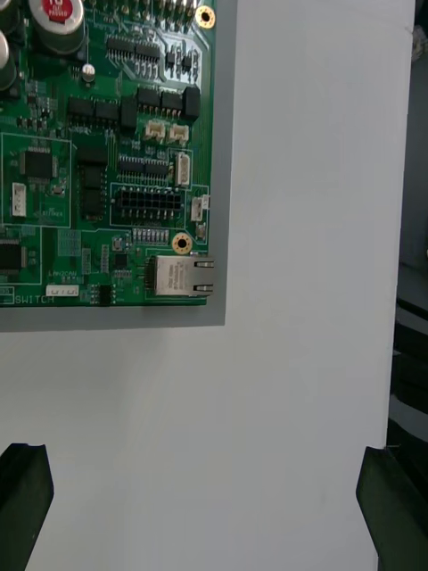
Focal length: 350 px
Depth to the metal network jack at x=184, y=274, please. [cm]
About 15.5 centimeters.
At what distance from the camera does the surface at x=319, y=88 appear in cm?
About 32.9 centimeters.
How far does the surface at x=279, y=295 lie from the point of view of this shot in cm?
About 32.7 centimeters.
